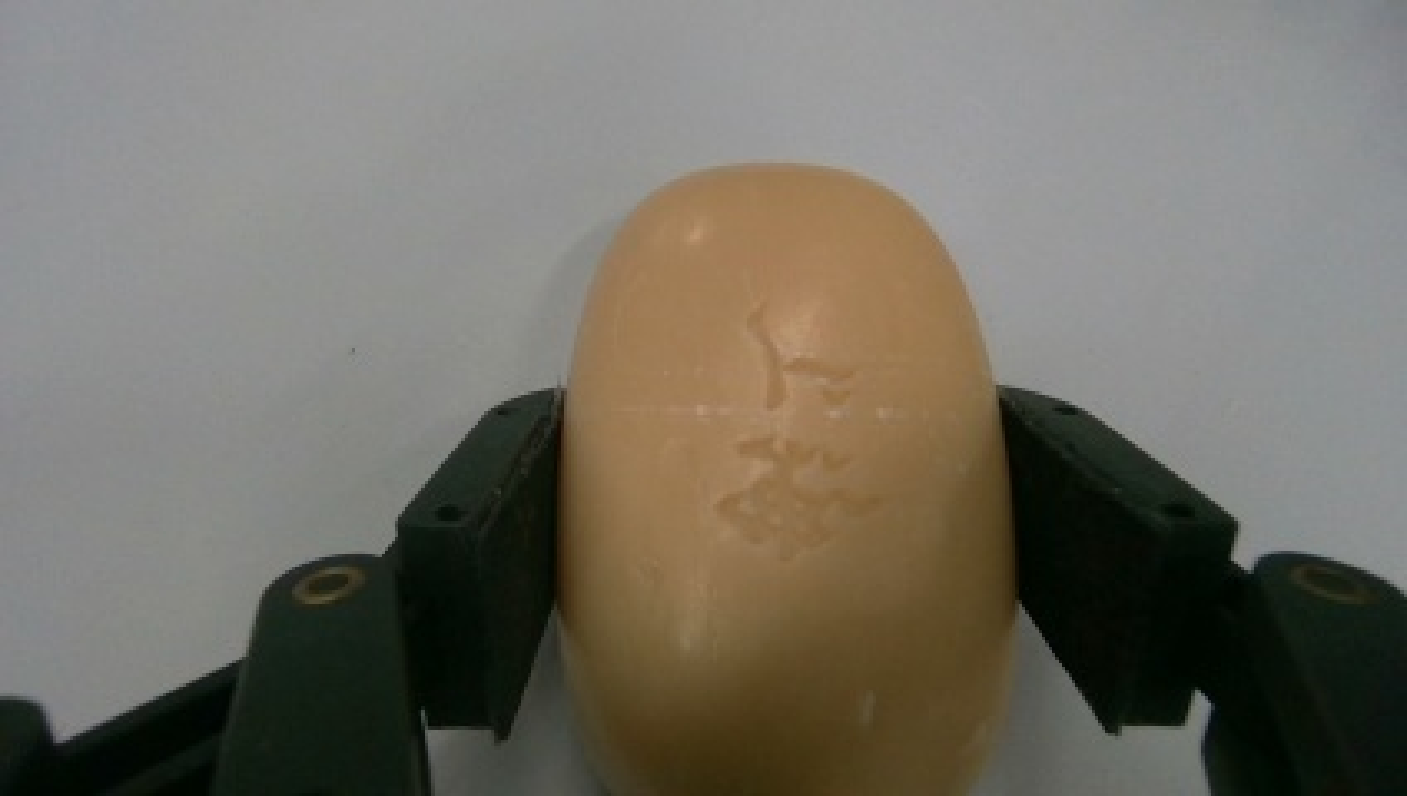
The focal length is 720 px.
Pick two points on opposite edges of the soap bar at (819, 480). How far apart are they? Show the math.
Physical size ≈ 4.9 cm
Opposite edges: (562, 480), (1007, 480)
Size in pixels = 1007 - 562 = 445 px
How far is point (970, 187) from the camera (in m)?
0.127
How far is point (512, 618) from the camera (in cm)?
7.1
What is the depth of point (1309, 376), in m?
0.114
